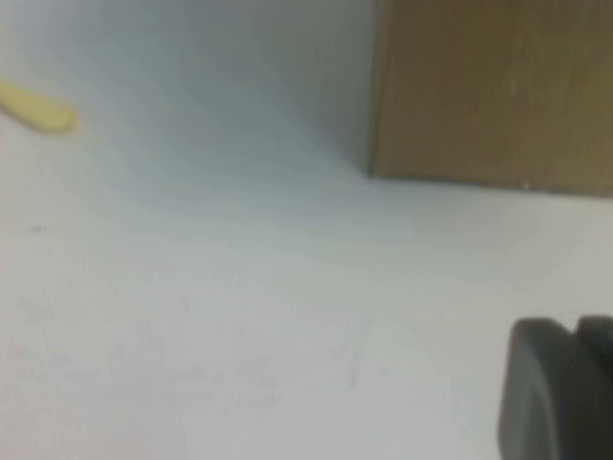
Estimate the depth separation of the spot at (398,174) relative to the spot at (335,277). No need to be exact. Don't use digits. six centimetres
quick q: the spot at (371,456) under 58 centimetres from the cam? yes
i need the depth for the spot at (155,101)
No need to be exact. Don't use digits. forty-six centimetres
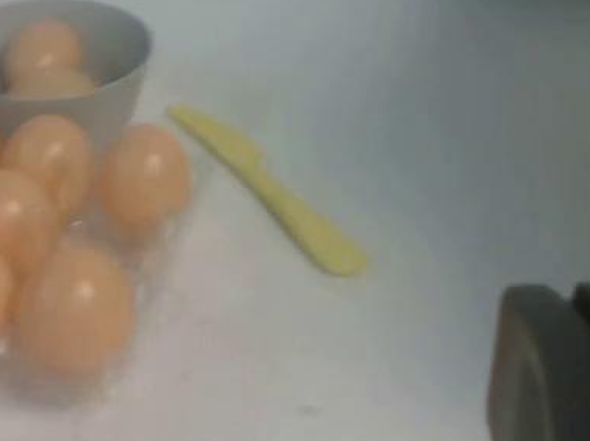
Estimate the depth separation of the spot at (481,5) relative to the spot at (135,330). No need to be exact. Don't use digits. thirty-one centimetres
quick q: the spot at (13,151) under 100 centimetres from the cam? yes
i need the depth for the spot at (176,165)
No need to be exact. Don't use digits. forty-three centimetres
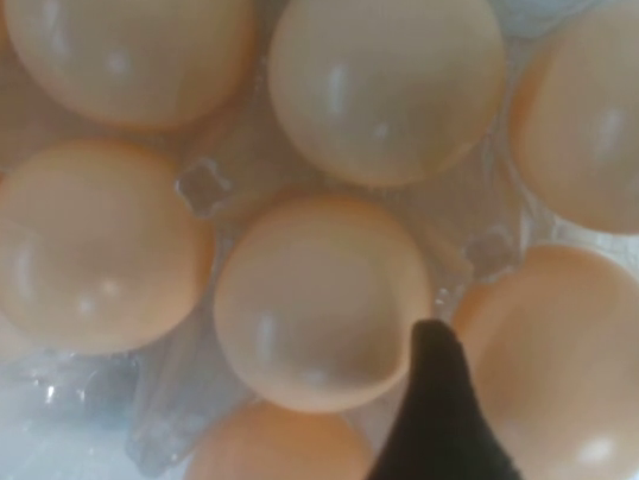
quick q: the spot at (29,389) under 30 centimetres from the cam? yes
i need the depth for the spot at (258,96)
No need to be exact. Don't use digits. fifteen centimetres
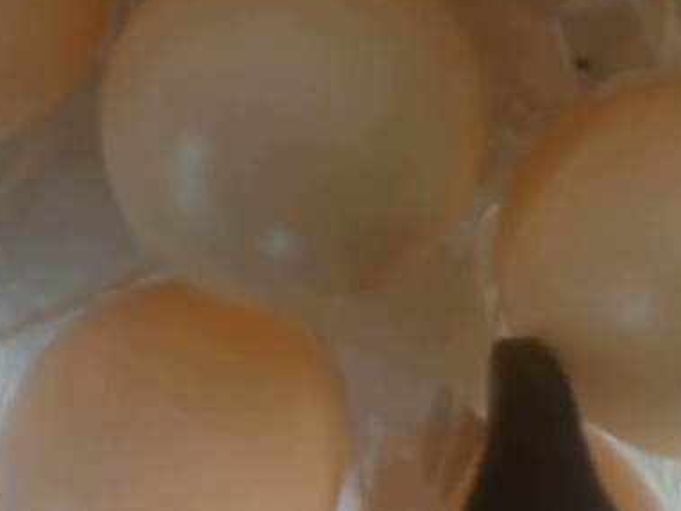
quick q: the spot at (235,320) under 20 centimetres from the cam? yes
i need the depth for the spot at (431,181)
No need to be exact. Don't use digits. eleven centimetres
